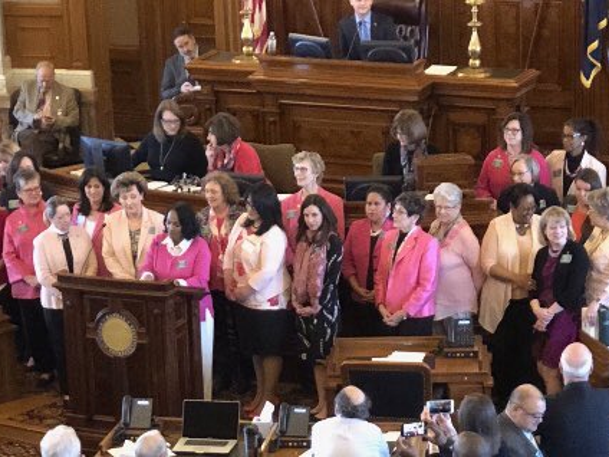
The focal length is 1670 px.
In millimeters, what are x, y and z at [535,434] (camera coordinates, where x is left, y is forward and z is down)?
(-1094, 7888, 978)

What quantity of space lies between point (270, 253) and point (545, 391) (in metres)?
1.85

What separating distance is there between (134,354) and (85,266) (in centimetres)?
76

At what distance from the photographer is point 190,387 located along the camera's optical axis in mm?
9760

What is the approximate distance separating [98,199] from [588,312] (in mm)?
3104

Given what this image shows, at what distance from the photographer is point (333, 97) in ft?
41.3

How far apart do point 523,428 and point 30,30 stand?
957 centimetres

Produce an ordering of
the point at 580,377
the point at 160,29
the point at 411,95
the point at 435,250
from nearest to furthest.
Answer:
the point at 580,377 → the point at 435,250 → the point at 411,95 → the point at 160,29

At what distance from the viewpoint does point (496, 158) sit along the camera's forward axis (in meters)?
11.2

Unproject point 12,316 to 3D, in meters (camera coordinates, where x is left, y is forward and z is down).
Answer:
(1.97, 11.30, 0.60)

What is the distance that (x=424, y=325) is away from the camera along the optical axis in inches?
386

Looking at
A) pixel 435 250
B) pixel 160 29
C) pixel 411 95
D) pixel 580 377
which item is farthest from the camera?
pixel 160 29

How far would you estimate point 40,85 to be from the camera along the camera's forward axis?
14.7 meters

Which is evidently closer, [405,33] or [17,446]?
[17,446]

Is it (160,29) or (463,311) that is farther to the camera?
(160,29)

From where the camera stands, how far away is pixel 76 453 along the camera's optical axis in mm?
7631

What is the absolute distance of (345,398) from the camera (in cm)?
756

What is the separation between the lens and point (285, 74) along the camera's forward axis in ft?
42.1

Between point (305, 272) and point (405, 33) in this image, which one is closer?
point (305, 272)

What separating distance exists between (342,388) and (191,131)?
16.4 ft

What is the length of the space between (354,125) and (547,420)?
5.15 meters

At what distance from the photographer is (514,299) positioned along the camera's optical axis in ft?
32.4

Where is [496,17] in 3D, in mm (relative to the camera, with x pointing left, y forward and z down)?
(-1566, 13578, -1718)
